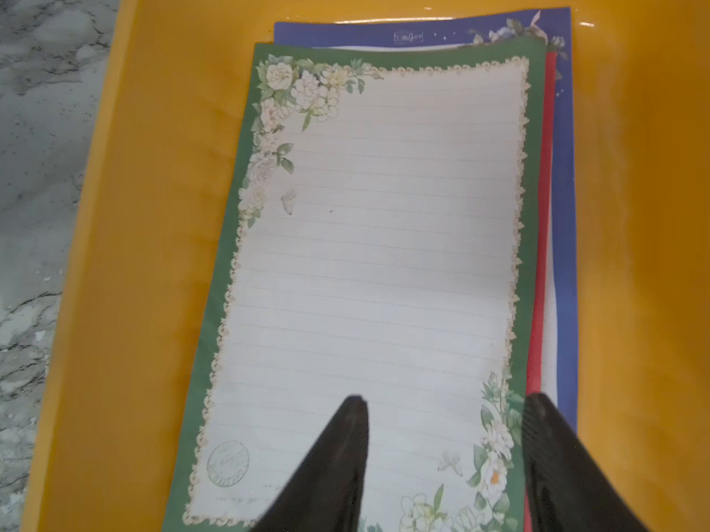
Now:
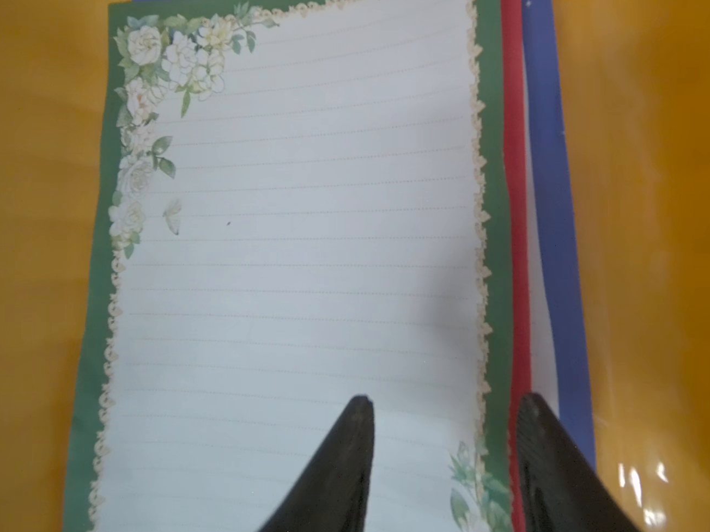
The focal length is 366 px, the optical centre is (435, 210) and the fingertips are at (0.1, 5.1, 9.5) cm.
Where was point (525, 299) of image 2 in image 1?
[542, 281]
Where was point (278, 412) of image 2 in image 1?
[355, 348]
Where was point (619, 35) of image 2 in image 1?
[613, 121]
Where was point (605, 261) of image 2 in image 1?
[594, 262]
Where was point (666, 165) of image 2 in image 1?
[635, 206]
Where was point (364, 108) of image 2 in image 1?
[441, 144]
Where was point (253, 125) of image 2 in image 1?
[357, 144]
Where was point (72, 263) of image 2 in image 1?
[207, 226]
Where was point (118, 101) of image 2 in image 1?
[254, 112]
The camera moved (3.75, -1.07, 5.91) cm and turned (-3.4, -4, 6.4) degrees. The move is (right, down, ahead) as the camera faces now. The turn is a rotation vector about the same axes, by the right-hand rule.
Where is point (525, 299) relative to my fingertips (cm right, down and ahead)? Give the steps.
Match in image 1: (542, 281)
Lens distortion: small
Without the rotation = (542, 281) rotated by (3.4, 4, -6.4) degrees = (575, 246)
Parallax in y = 246 - 299 = -53 px
Pixels from centre = 246 - 210 = 36 px
Depth = (focal length · move down - pixels from centre · move ahead) / parallax = (366 · (-1.07) - 36 · 5.91) / (-53) = (-391.62 - 212.76) / (-53) = -604.38 / (-53) = 11.4 cm
Right of the camera ≈ 2.8 cm
Down from the camera ≈ 2.6 cm
From the fingertips = (right, down, depth) - fingertips = (2.8, 2.6, 11.4) - (0.1, 5.1, 9.5) = (2.7, -2.5, 1.9) cm
Would closing now pinch that exact spot? no
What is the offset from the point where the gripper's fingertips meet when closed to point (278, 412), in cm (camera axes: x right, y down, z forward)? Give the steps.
Match in image 1: (355, 348)
Lens distortion: small
Without the rotation = (355, 348) rotated by (3.4, 4, -6.4) degrees = (397, 329)
Parallax in x = 397 - 278 = 119 px
Pixels from centre = 397 - 435 = -38 px
Depth = (focal length · move right - pixels from centre · move ahead) / parallax = (366 · 3.75 - (-38) · 5.91) / 119 = (1372.5 - (-224.58)) / 119 = 1597.08 / 119 = 13.4 cm
Right of the camera ≈ -5.8 cm
Down from the camera ≈ 6.9 cm
From the fingertips = (right, down, depth) - fingertips = (-5.8, 6.9, 13.4) - (0.1, 5.1, 9.5) = (-5.9, 1.8, 3.9) cm
Would closing now pinch that exact spot? no
